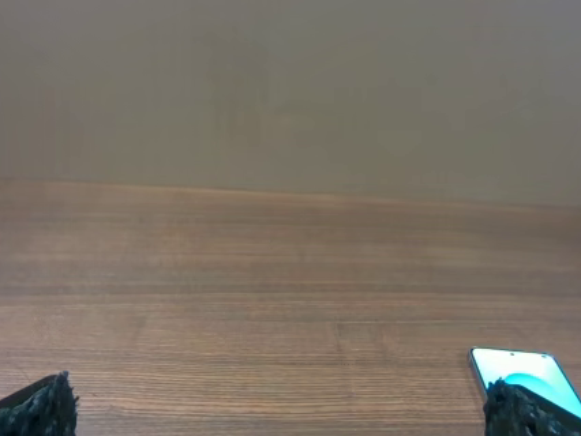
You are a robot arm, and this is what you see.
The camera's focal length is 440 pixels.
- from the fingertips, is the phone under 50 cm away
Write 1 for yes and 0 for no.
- 1
